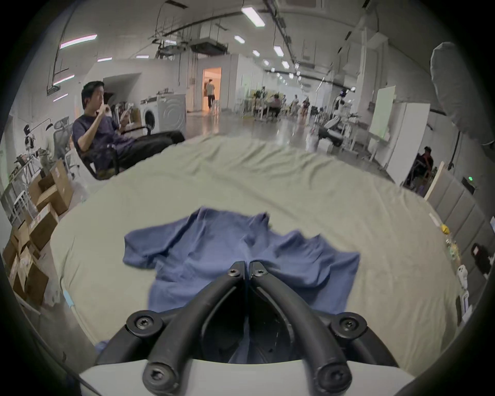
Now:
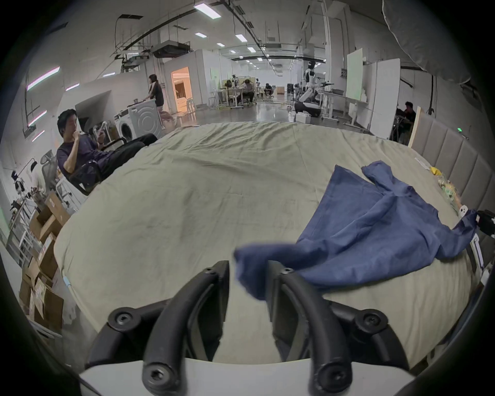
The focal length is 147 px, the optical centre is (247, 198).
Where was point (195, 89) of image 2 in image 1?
[223, 92]
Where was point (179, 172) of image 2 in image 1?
[222, 197]
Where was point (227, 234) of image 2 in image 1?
hidden
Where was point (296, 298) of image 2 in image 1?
on the gripper
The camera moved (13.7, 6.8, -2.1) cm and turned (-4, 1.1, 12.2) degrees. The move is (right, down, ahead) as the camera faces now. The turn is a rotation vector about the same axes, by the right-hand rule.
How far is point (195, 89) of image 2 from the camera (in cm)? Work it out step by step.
Match in image 1: (223, 92)
Lens distortion: too large to triangulate
Depth ≈ 501.4 cm
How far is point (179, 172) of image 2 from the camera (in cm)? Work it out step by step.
Match in image 1: (222, 197)
Lens distortion: too large to triangulate
Depth ≈ 43.2 cm
